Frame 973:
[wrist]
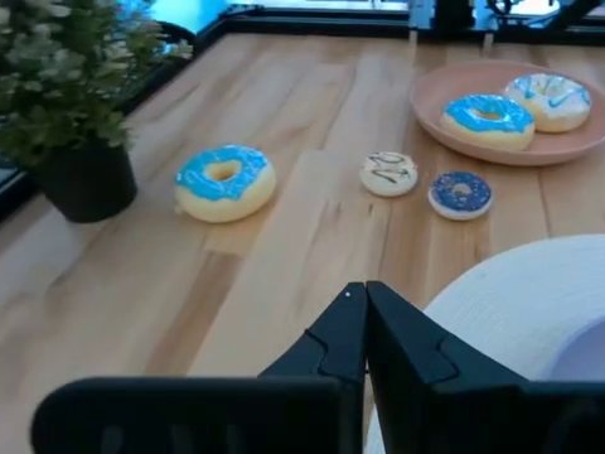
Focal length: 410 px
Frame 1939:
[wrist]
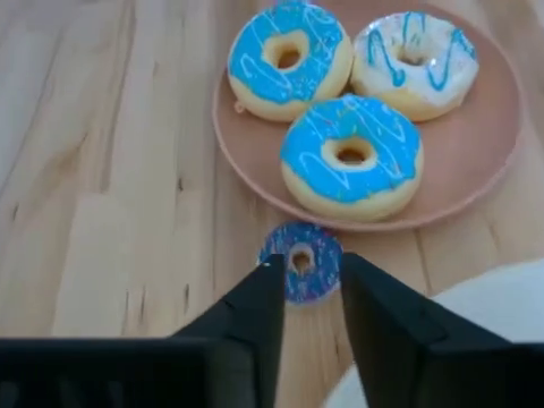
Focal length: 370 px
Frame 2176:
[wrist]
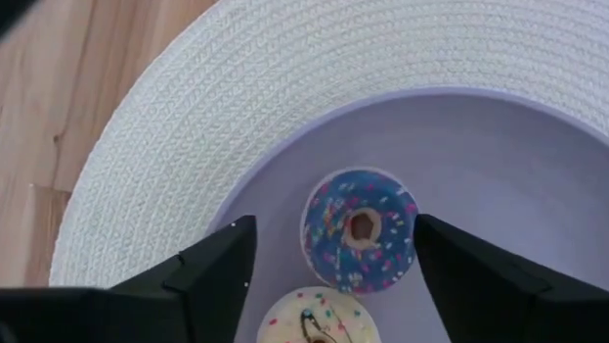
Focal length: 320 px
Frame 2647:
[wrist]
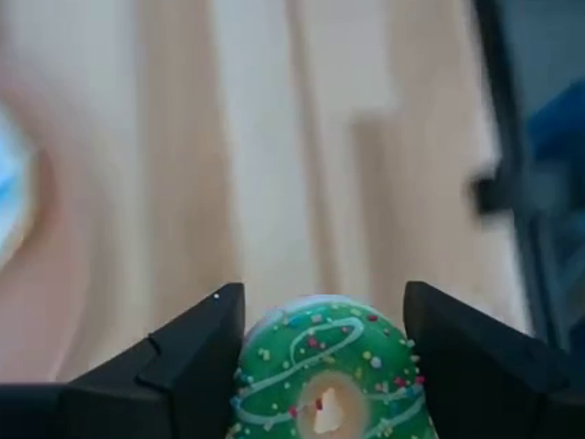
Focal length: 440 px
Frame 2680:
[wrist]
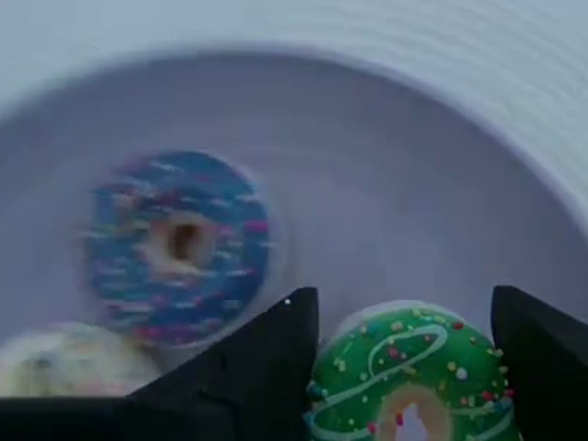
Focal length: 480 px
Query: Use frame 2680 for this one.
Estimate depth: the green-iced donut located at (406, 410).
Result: The distance between the lens and the green-iced donut located at (406, 410) is 88 millimetres.
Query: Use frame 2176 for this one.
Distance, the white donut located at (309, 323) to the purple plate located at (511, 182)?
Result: The distance from the white donut located at (309, 323) to the purple plate located at (511, 182) is 100 millimetres.
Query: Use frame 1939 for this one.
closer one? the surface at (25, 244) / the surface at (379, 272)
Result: Between the surface at (25, 244) and the surface at (379, 272), the lens is nearest to the surface at (379, 272).
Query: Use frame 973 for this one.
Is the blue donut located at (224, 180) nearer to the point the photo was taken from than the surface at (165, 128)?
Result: Yes.
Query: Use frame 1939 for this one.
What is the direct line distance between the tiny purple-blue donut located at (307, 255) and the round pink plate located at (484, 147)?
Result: In the real scene, the tiny purple-blue donut located at (307, 255) and the round pink plate located at (484, 147) are separated by 137 millimetres, point to point.
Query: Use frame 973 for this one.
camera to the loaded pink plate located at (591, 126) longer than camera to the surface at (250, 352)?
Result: Yes.
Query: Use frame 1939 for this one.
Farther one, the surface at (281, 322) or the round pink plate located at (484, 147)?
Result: Comparing the round pink plate located at (484, 147) and the surface at (281, 322), the more distant object is the round pink plate located at (484, 147).
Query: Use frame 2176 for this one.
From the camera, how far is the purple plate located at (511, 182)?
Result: From where the picture was taken, the purple plate located at (511, 182) is about 130 millimetres away.
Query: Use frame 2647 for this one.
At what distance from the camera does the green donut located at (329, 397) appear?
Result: The estimated depth of the green donut located at (329, 397) from the camera is 87 millimetres.
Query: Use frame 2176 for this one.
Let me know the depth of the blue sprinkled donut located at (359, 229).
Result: The blue sprinkled donut located at (359, 229) has a depth from the camera of 123 millimetres.
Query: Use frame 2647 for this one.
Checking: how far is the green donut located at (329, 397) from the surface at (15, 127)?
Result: A string stretched from the green donut located at (329, 397) to the surface at (15, 127) would measure 162 millimetres.
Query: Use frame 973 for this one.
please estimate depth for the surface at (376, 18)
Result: The z-distance from the camera to the surface at (376, 18) is 623 millimetres.
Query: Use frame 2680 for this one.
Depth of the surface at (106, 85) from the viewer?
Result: Measured from the camera, the surface at (106, 85) is 145 millimetres away.
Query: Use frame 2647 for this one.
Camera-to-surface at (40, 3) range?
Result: The distance between the lens and the surface at (40, 3) is 189 millimetres.
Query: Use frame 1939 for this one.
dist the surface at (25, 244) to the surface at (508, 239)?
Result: The surface at (508, 239) lies at a distance from the surface at (25, 244) of about 299 millimetres.
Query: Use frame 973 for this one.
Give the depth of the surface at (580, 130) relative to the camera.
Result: From where the picture was taken, the surface at (580, 130) is about 372 millimetres away.
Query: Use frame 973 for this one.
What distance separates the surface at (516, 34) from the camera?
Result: From the look of it, the surface at (516, 34) is 556 millimetres from the camera.
